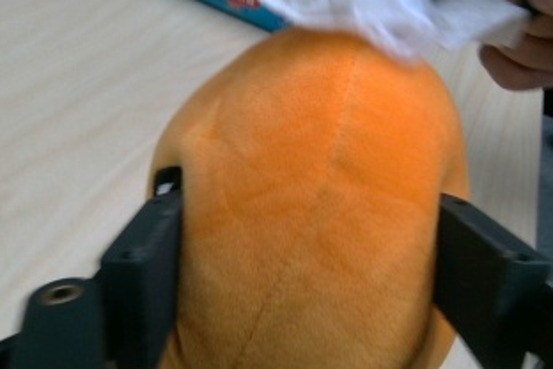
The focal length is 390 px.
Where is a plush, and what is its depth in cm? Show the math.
Position in the image: (312, 141)
Edge pixels: (185, 215), (436, 215)
Apparent span = 436 - 185 = 251 px
Physical span: about 5.6 cm
Depth = focal length * physical span / apparent span = 390 * 5.6 / 251 = 8.7 cm
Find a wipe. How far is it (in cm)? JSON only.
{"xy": [385, 7], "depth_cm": 9.7}
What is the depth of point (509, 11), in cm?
11.7
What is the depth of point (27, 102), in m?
0.24
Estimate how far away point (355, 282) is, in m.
0.08
